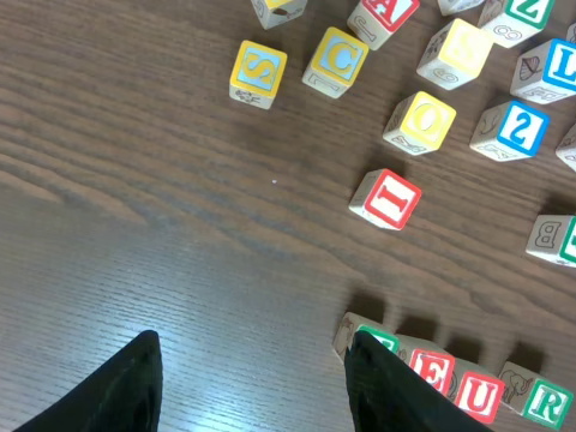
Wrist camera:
Q: How wide is the yellow cube near (x=261, y=61) where the fingers would close on it? Answer in centimeters.
A: 3
